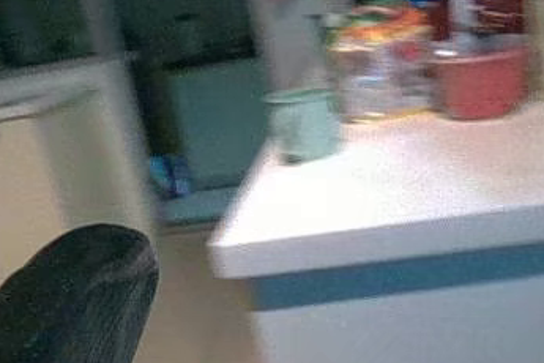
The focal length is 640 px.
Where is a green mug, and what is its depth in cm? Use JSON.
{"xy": [303, 116], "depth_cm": 72.5}
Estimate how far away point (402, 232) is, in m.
0.510
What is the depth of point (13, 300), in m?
0.074
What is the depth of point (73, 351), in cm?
7.1
